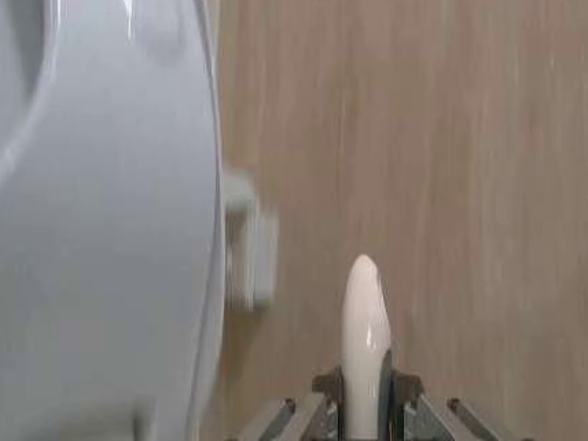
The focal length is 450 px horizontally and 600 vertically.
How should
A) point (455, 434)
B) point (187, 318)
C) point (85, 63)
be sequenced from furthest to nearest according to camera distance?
point (187, 318) > point (85, 63) > point (455, 434)

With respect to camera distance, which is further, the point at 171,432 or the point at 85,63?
the point at 171,432

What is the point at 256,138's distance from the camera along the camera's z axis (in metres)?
0.64

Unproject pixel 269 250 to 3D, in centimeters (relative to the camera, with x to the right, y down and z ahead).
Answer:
(-3.1, 3.0, 58.1)

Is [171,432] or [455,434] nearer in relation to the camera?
[455,434]

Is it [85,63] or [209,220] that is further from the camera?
[209,220]

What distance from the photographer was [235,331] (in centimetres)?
61.4

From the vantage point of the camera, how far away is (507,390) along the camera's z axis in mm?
379

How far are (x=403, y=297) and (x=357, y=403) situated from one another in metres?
0.30

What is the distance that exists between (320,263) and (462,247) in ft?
0.57

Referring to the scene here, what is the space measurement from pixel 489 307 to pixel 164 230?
11.89 inches

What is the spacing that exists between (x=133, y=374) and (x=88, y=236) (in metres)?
0.06

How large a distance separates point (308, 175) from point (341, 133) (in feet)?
0.19

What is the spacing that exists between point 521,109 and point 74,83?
14.35 inches

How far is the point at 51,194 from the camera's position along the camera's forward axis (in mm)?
195

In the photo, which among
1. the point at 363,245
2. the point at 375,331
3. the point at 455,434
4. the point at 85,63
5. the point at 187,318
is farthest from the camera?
the point at 363,245

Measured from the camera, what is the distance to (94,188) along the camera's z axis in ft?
0.68

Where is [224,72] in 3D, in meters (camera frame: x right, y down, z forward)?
(-0.104, -0.167, 0.704)

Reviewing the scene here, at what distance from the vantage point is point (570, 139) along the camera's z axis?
14.55 inches

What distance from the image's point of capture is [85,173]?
0.20 m

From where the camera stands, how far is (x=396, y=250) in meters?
0.47

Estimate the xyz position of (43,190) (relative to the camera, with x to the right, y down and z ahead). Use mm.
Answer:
(-100, -9, 193)

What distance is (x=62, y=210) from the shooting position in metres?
0.20
